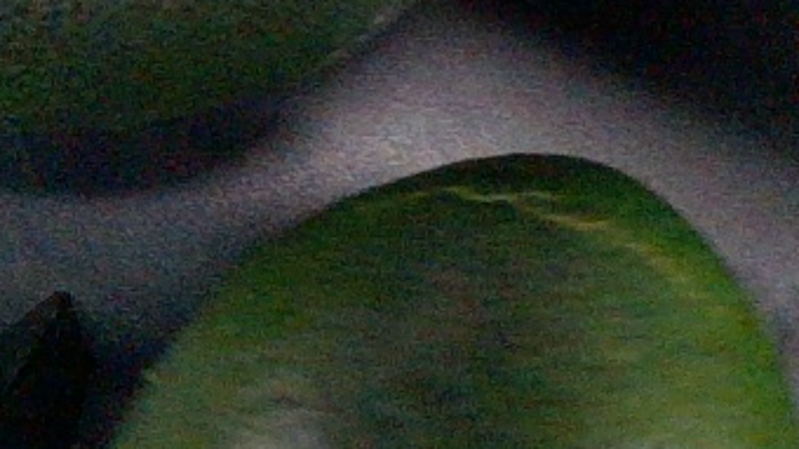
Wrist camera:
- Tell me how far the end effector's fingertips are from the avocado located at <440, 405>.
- Approximately 0.037 m.
